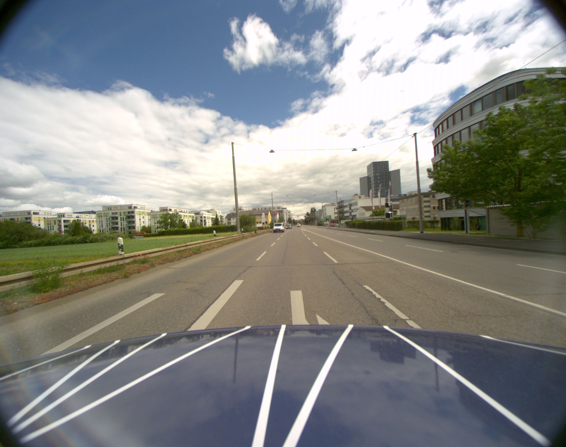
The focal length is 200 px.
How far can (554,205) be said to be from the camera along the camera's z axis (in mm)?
11018

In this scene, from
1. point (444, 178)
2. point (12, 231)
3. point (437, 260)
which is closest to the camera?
point (437, 260)

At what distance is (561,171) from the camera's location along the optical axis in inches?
395

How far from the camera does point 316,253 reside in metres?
10.9

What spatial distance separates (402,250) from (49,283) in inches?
539

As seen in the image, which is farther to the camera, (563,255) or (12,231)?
(12,231)

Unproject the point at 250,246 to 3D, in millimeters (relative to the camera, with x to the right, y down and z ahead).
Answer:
(-2610, 1607, 15425)

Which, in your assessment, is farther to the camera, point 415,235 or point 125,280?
point 415,235

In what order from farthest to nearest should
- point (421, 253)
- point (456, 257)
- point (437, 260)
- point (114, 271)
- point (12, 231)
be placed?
point (12, 231) > point (421, 253) > point (456, 257) > point (437, 260) > point (114, 271)

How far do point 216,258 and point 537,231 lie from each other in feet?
63.3

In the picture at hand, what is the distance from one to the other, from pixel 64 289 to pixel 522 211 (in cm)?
2135

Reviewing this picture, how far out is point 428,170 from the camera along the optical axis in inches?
714

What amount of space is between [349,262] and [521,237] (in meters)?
14.4

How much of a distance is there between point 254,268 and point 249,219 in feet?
60.8

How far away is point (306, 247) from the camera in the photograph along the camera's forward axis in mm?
14135

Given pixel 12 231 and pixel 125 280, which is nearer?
pixel 125 280

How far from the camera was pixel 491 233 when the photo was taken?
1680 centimetres

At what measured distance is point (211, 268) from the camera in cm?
791

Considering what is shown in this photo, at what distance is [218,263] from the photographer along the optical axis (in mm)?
8849

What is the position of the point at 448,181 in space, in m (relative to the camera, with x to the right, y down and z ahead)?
(12.37, -3.29, 14.95)

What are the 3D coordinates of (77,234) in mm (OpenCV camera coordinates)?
(-76421, 3079, 73378)

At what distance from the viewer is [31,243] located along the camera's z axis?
64.1 m

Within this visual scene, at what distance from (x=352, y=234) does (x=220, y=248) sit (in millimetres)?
19670
